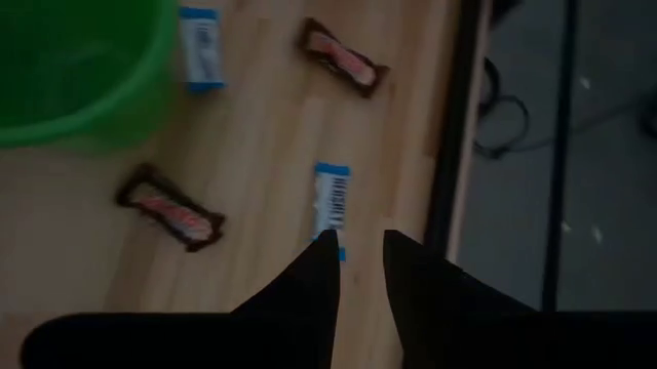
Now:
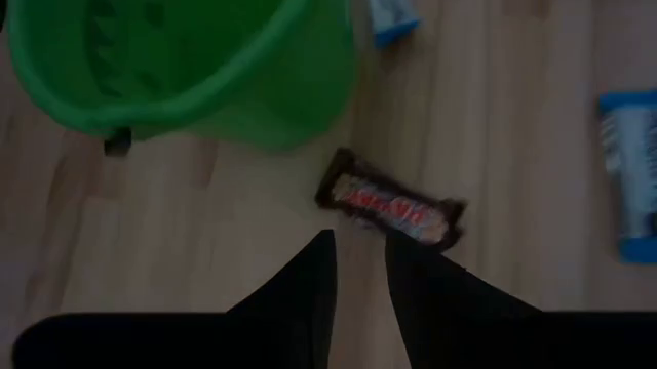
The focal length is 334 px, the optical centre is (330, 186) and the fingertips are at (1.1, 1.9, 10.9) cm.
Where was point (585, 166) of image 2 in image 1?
[302, 202]
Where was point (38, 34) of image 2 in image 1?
out of view
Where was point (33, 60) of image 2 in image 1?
out of view
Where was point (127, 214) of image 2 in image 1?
out of view
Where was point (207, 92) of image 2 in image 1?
[60, 130]
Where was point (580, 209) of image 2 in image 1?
[294, 227]
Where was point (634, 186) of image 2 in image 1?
[320, 216]
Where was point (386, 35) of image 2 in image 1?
[197, 85]
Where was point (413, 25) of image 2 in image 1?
[218, 85]
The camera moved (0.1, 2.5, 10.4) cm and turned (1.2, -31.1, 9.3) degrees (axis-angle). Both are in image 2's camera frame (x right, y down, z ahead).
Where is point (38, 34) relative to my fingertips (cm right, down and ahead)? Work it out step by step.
Same point in image 1: out of view, so can't triangulate
Depth by eye ≈ 14.1 cm
Right of the camera ≈ -12.5 cm
Down from the camera ≈ -6.5 cm
Offset = (right, down, depth) - fingertips = (-12.5, -6.5, 14.1) - (1.1, 1.9, 10.9) = (-13.6, -8.4, 3.2) cm
Between the fingers? no
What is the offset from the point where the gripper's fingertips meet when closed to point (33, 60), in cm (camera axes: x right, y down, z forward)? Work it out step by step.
Same point in image 1: out of view, so can't triangulate
Depth by eye ≈ 13.3 cm
Right of the camera ≈ -12.0 cm
Down from the camera ≈ -5.1 cm
Offset = (right, down, depth) - fingertips = (-12.0, -5.1, 13.3) - (1.1, 1.9, 10.9) = (-13.1, -7.0, 2.4) cm
Between the fingers? no
